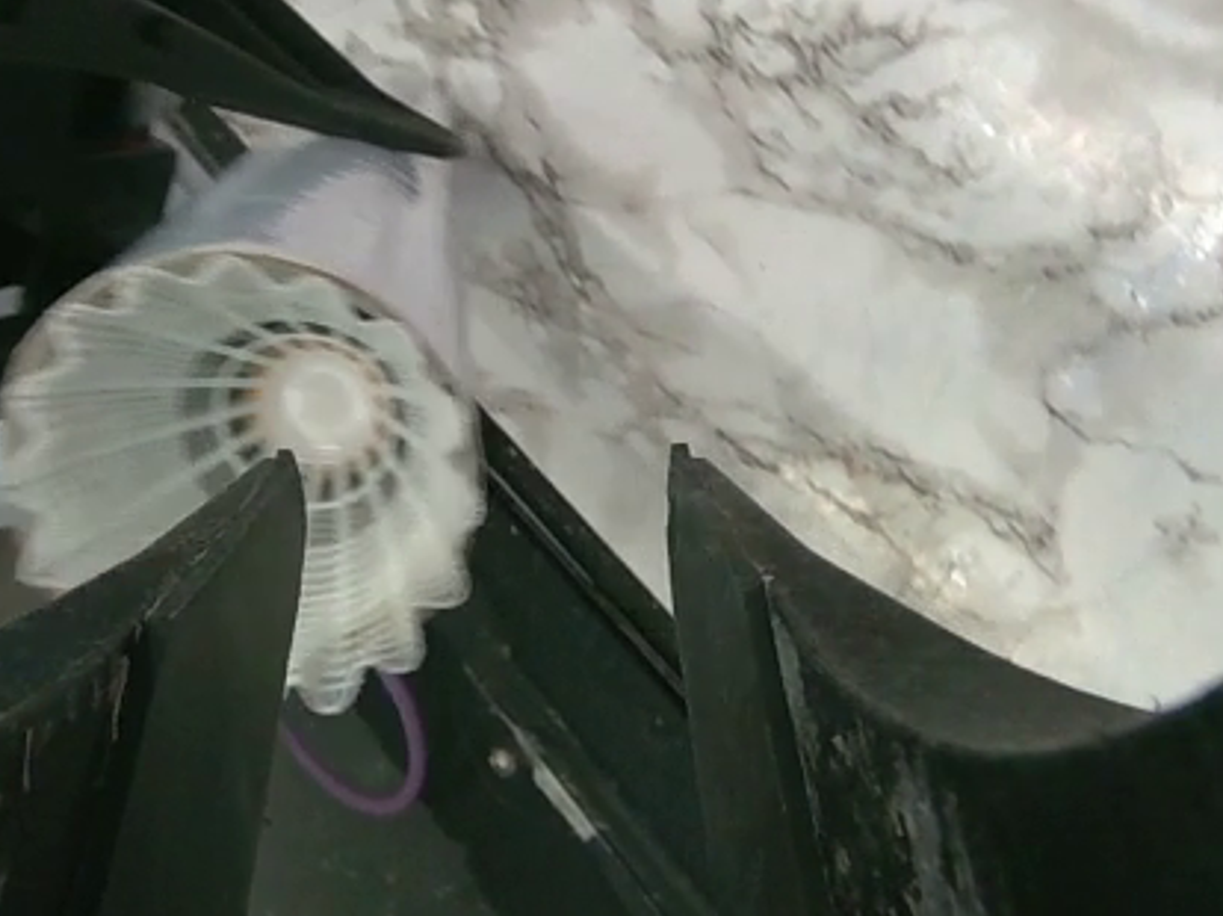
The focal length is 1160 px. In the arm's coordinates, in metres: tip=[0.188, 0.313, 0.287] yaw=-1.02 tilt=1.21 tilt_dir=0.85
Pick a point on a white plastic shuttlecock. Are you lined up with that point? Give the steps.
White plastic shuttlecock: pixel (190, 361)
Where the gripper would land, going straight down: (1067, 546)
Gap right in the image ≈ -0.041 m
Gap up in the image ≈ 0.019 m
Image right, in the arm's axes = (cos(yaw), sin(yaw)) = (cos(-1.02), sin(-1.02)) = (0.523, -0.852)
Image up, in the arm's axes = (-sin(yaw), cos(yaw)) = (0.852, 0.523)
Move = gap right · image right + gap up · image up = -0.041 · (0.523, -0.852) + 0.019 · (0.852, 0.523) = (-0.005, 0.045) m
Target = tip + move = (0.188, 0.313) + (-0.005, 0.045) = (0.183, 0.358) m
Distance to move = √((-0.005)² + 0.045²) = 0.045 m
Lined up (within 0.02 m)? 0.045 ≥ 0.02, so no
